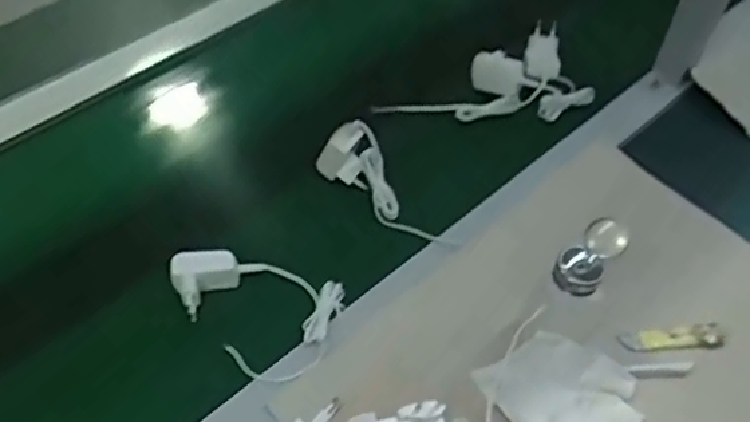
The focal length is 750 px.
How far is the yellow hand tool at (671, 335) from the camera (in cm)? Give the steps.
Edge pixels: (617, 339), (723, 333)
Physical span parallel to the image plane ≈ 10.4 cm
Span in pixels = √((723 - 617)² + (339 - 333)²) = 106 px
Distance = focal length · physical span / span in pixels = 750 · 10.4 / 106 = 73.6 cm
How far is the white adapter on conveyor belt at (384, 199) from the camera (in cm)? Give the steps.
Edge pixels: (356, 119), (449, 247)
Physical span parallel to the image plane ≈ 16.5 cm
Span in pixels = √((449 - 356)² + (247 - 119)²) = 158 px
Distance = focal length · physical span / span in pixels = 750 · 16.5 / 158 = 78.3 cm
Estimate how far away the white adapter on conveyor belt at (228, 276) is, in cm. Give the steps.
Edge pixels: (170, 260), (341, 311)
Physical span parallel to the image plane ≈ 16.5 cm
Span in pixels = √((341 - 170)² + (311 - 260)²) = 178 px
Distance = focal length · physical span / span in pixels = 750 · 16.5 / 178 = 69.5 cm
